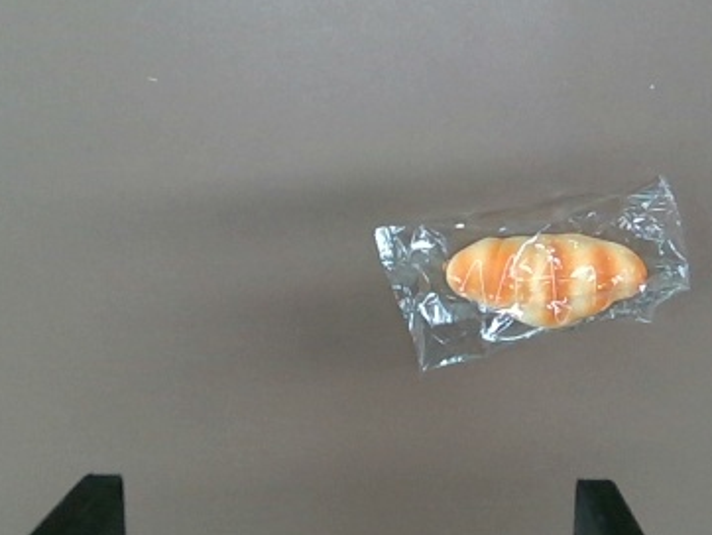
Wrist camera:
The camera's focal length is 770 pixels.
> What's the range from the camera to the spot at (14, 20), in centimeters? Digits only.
50.7
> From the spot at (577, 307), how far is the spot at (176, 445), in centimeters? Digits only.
30.9
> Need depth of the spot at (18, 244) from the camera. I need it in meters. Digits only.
0.550
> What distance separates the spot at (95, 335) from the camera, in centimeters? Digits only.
56.5
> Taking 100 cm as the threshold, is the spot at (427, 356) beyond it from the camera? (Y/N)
N
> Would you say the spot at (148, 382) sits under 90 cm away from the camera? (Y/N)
Y
